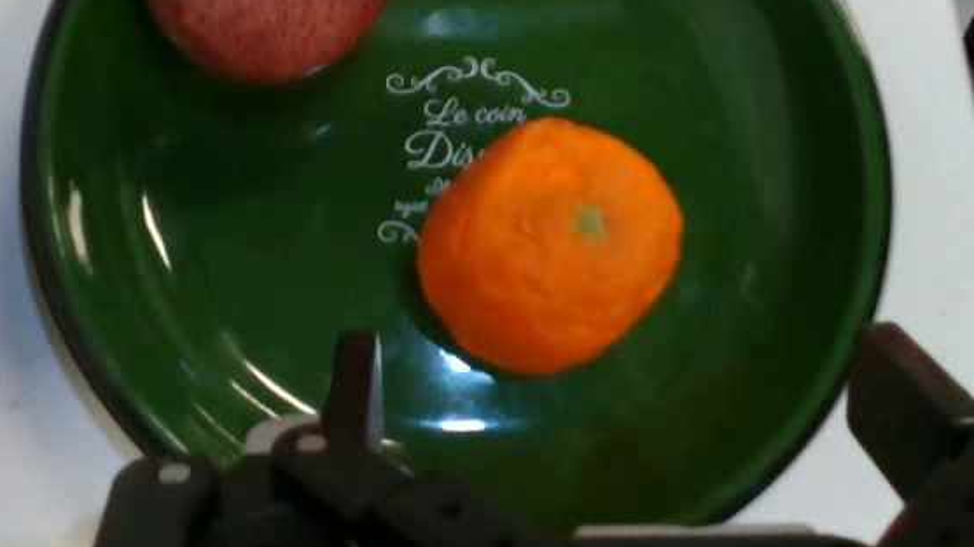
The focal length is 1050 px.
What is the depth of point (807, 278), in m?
0.296
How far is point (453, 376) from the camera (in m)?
0.284
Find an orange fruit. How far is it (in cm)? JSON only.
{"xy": [548, 247], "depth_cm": 25.4}
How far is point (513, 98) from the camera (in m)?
0.310
